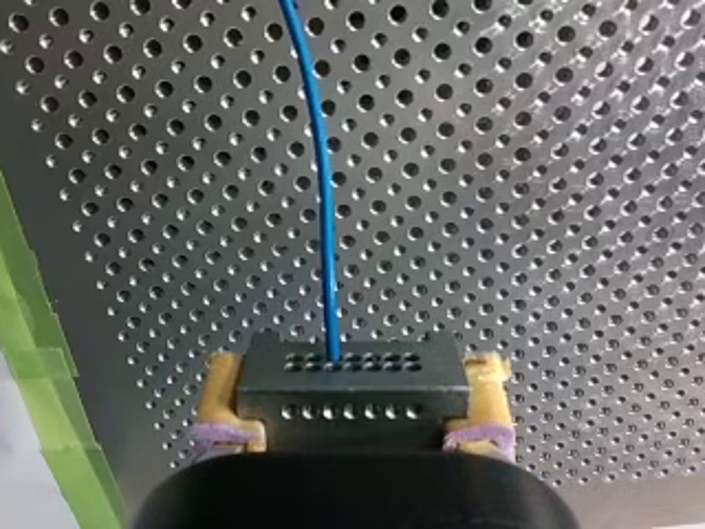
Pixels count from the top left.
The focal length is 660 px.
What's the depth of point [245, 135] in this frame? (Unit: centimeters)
Roughly 35.1 cm from the viewpoint.
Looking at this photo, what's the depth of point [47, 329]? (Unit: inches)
16.4 in or so.
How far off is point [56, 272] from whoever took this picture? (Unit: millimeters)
Looks like 394 mm.
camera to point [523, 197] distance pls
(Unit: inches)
14.7 in or so.
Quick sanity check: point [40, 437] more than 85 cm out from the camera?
no
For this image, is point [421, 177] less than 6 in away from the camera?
no
